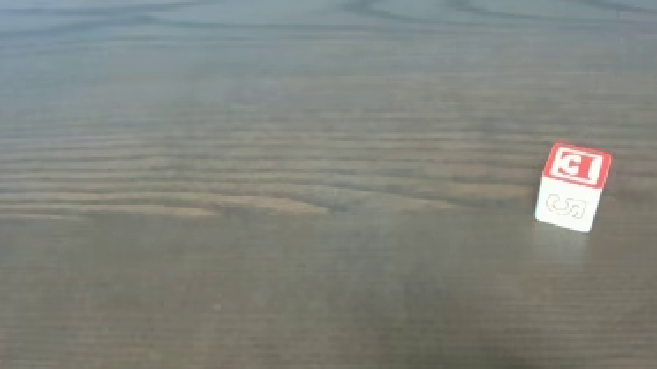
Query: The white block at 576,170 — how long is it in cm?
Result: 4.2 centimetres
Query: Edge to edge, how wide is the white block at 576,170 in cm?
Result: 3.0 centimetres
